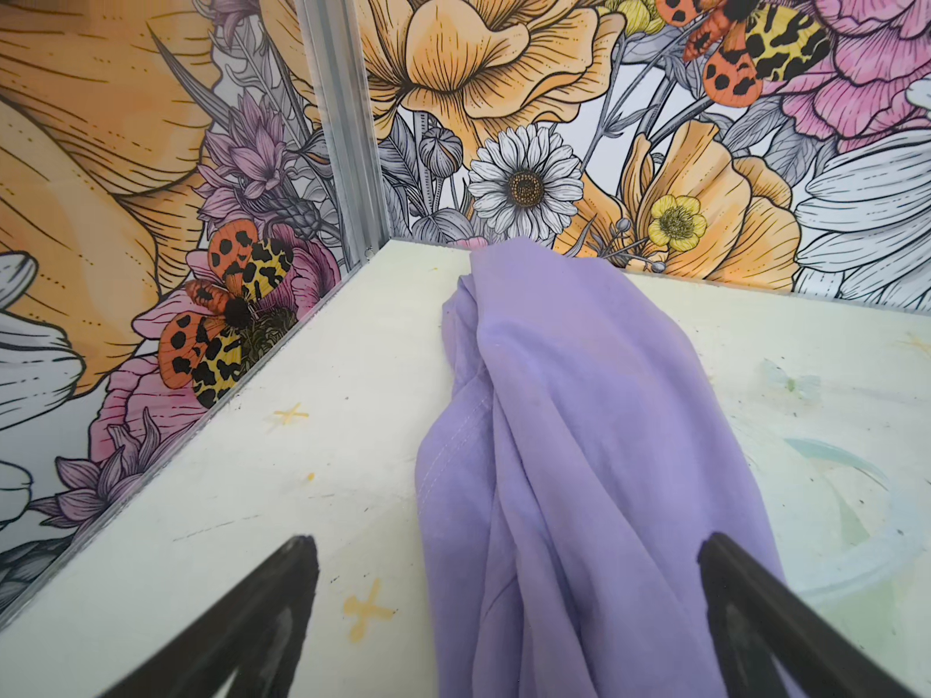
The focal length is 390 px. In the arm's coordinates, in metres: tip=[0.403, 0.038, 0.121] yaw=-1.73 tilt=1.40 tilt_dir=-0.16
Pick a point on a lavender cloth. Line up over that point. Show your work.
Lavender cloth: at (583, 471)
Going straight down, the gripper lands at: (499, 688)
Gap right in the picture ≈ 0.038 m
Gap up in the picture ≈ 0.065 m
Picture right, in the arm's axes = (cos(yaw), sin(yaw)) = (cos(-1.73), sin(-1.73)) = (-0.159, -0.987)
Picture up, in the arm's axes = (-sin(yaw), cos(yaw)) = (0.987, -0.159)
Move = gap right × picture right + gap up × picture up = 0.038 × (-0.159, -0.987) + 0.065 × (0.987, -0.159) = (0.058, -0.048) m
Goal = tip + move = (0.403, 0.038) + (0.058, -0.048) = (0.461, -0.010) m
Length of the move = √(0.058² + (-0.048)²) = 0.075 m
Lined up before moving (within 0.02 m)? 0.075 ≥ 0.02, so no
